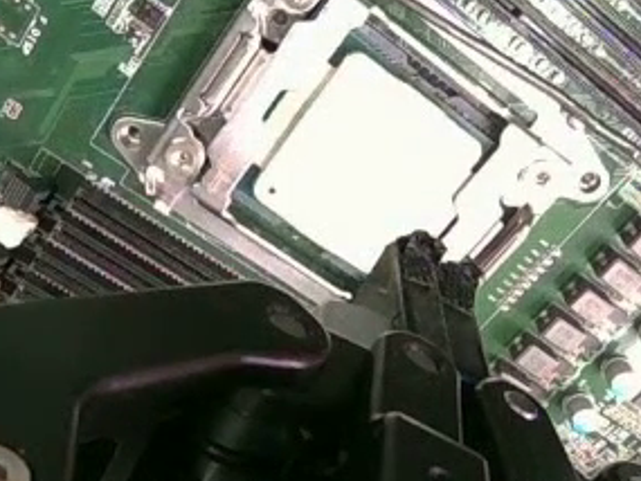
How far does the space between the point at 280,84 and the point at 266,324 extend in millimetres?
99

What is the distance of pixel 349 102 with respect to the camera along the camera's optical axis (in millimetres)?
202

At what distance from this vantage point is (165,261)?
22.6 centimetres

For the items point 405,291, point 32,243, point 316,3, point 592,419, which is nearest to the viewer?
point 405,291

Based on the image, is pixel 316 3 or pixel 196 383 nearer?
pixel 196 383

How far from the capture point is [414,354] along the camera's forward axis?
12.3 centimetres

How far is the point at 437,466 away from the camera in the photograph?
3.74 inches

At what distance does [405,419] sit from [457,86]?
116 millimetres

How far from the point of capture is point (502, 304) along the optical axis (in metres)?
0.230

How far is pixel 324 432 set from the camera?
4.39 inches

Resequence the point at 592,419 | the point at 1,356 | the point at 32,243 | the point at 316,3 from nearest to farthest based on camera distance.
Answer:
the point at 1,356 → the point at 316,3 → the point at 32,243 → the point at 592,419

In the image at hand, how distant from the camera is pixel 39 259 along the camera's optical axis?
0.223 metres

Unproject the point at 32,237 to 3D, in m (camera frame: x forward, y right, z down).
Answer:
(0.213, -0.068, 0.000)

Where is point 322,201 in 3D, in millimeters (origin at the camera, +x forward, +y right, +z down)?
(211, 1, -9)

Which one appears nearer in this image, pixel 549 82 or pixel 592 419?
pixel 549 82

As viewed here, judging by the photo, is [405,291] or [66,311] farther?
[405,291]

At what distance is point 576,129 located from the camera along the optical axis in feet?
0.686

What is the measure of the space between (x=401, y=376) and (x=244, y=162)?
10.2cm

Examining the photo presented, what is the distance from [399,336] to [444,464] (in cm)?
3.2

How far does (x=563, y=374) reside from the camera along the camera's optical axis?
238 millimetres

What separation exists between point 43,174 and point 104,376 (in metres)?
0.139

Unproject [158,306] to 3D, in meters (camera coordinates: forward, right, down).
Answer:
(0.106, -0.019, 0.008)

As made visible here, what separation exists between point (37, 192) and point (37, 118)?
0.021 m
